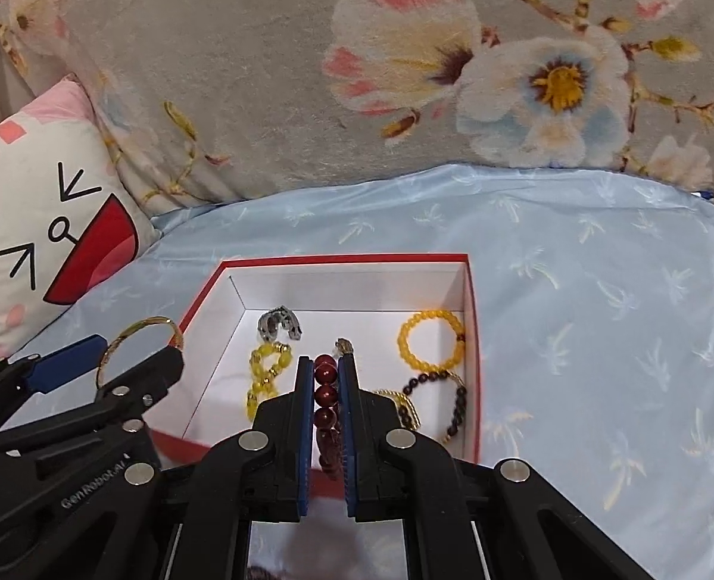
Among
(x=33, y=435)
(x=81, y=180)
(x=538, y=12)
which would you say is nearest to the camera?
(x=33, y=435)

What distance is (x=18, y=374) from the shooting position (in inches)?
4.87

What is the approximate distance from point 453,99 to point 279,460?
0.410m

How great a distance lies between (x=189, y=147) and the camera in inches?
18.60

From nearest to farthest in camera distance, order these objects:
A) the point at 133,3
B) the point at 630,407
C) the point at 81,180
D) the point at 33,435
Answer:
1. the point at 33,435
2. the point at 630,407
3. the point at 133,3
4. the point at 81,180

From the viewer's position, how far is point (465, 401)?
259 mm

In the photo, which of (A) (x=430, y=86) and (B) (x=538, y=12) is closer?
(B) (x=538, y=12)

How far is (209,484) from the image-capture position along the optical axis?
0.061 metres

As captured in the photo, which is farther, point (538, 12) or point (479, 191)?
point (479, 191)

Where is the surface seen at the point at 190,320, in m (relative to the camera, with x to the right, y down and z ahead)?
(-0.143, 0.027, 0.296)

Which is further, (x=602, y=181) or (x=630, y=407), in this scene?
(x=602, y=181)

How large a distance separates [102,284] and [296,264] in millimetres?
342

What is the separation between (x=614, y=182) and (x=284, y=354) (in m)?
0.456

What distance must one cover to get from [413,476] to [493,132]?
427mm

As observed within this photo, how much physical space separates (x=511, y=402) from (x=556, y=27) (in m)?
0.361

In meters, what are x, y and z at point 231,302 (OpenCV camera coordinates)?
(-0.126, 0.014, 0.360)

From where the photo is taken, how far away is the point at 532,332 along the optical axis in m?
0.294

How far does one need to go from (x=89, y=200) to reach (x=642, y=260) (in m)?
0.720

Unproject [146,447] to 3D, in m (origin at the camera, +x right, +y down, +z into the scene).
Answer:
(-0.068, 0.053, 0.099)

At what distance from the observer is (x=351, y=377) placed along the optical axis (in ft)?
0.368

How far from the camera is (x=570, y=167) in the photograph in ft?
1.336

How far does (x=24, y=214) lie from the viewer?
351mm

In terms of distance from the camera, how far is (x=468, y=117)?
15.23 inches
